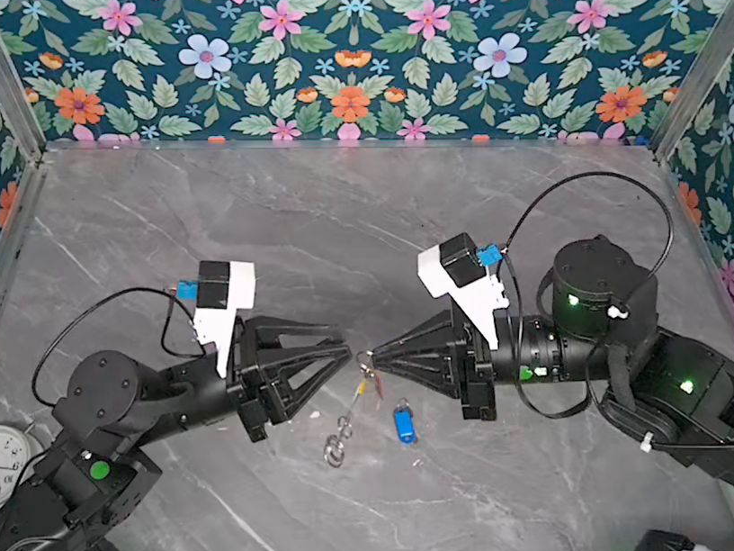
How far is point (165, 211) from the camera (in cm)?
113.8
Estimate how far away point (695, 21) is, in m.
1.072
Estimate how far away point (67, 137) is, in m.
1.262
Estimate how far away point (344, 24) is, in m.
1.076
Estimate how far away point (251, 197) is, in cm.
115.7
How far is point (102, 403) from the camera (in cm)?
49.3
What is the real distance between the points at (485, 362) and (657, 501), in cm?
51.0
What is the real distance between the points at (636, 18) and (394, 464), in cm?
79.0
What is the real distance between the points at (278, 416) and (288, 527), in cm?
33.2
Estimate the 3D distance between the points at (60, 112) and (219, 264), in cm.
80.9
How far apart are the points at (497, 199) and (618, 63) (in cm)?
31.0
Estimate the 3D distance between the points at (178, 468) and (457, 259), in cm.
55.4
